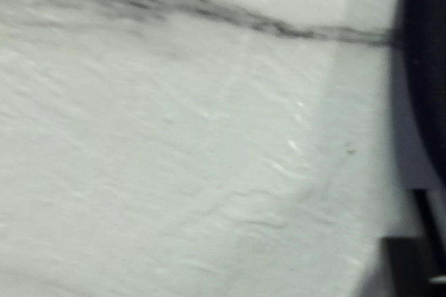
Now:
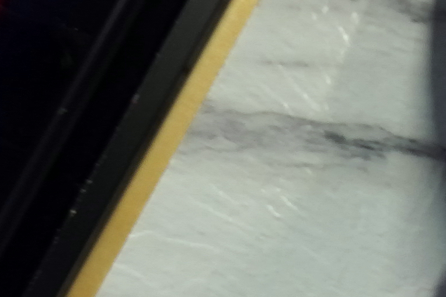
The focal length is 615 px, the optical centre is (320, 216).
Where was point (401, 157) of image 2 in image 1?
[189, 21]
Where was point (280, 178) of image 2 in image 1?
[19, 40]
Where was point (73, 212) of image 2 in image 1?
out of view
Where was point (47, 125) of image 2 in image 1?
out of view
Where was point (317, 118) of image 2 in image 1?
out of view
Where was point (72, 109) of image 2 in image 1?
out of view
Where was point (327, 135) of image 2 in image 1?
out of view
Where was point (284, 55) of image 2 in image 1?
out of view
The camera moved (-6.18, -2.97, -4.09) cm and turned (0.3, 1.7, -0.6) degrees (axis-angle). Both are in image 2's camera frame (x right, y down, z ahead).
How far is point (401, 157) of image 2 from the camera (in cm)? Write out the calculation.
Match in image 1: (189, 21)
Lens distortion: small
Corrected for the turn = (189, 21) rotated by (-0.3, -1.7, 0.6) degrees = (172, 22)
Parallax in x = 172 - 401 = -229 px
Pixels from centre = 172 - 320 = -148 px
Depth = (focal length * move right - pixels from centre * move ahead) / parallax = (615 * (-6.18) - (-148) * (-4.09)) / (-229) = (-3800.7 - 605.32) / (-229) = -4406.02 / (-229) = 19.2 cm
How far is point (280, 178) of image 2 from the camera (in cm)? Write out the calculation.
Match in image 1: (19, 40)
Lens distortion: small
Corrected for the turn = (19, 40) rotated by (-0.3, -1.7, 0.6) degrees = (-2, 38)
Parallax in x = -2 - 280 = -282 px
Pixels from centre = -2 - 320 = -322 px
Depth = (focal length * move right - pixels from centre * move ahead) / parallax = (615 * (-6.18) - (-322) * (-4.09)) / (-282) = (-3800.7 - 1316.98) / (-282) = -5117.68 / (-282) = 18.1 cm
